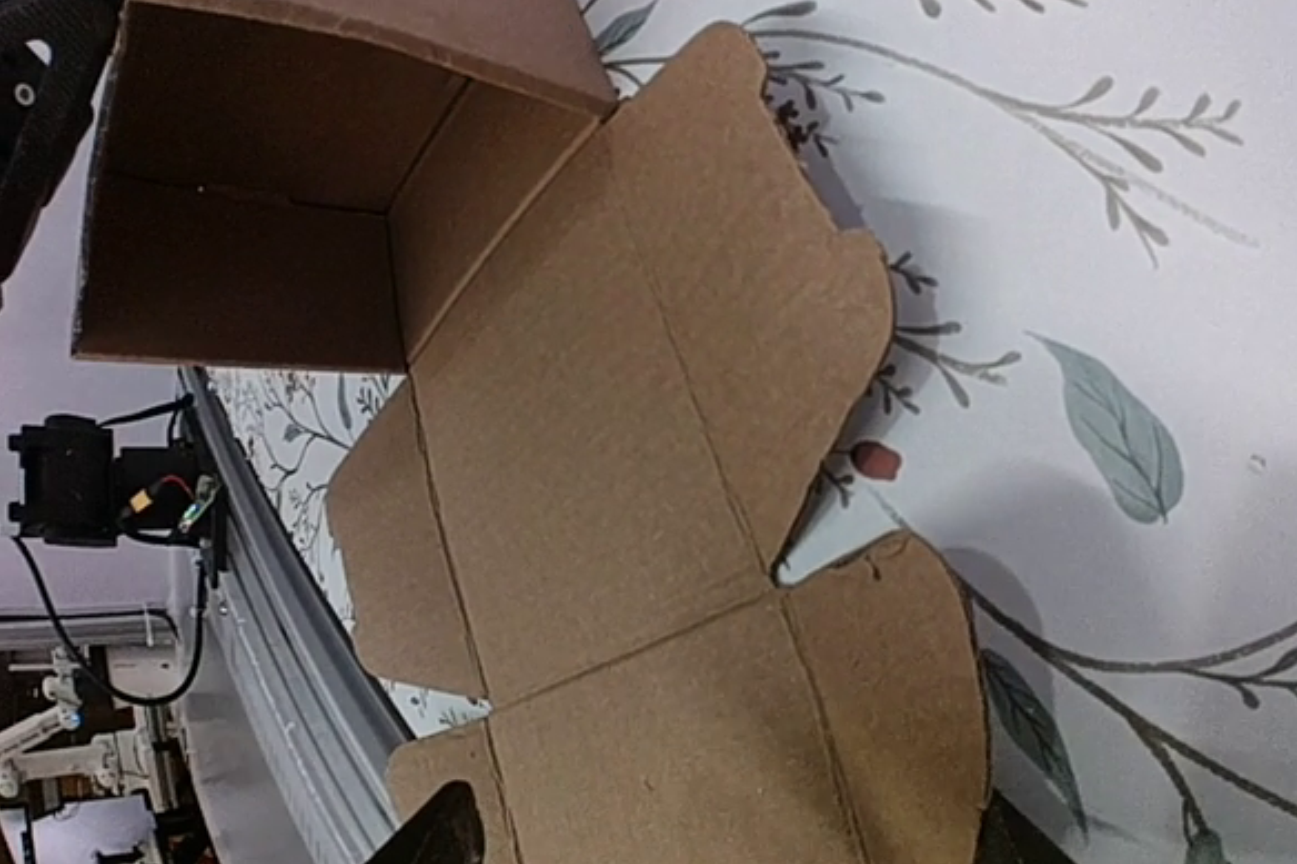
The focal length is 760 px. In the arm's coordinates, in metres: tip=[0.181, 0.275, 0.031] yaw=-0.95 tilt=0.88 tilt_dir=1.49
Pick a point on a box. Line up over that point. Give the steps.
Box: at (625, 309)
Spot straight below the gripper: (798, 776)
Offset right in the picture: about -0.037 m
Offset up in the picture: about 0.079 m
Picture right, in the arm's axes = (cos(yaw), sin(yaw)) = (cos(-0.95), sin(-0.95)) = (0.582, -0.813)
Picture up, in the arm's axes = (-sin(yaw), cos(yaw)) = (0.813, 0.582)
Move = offset right * picture right + offset up * picture up = -0.037 * (0.582, -0.813) + 0.079 * (0.813, 0.582) = (0.043, 0.076) m
Goal = tip + move = (0.181, 0.275) + (0.043, 0.076) = (0.224, 0.351) m
Distance to move = sqrt(0.043^2 + 0.076^2) = 0.087 m
Lined up before the move (within 0.02 m)? 0.087 >= 0.02, so no
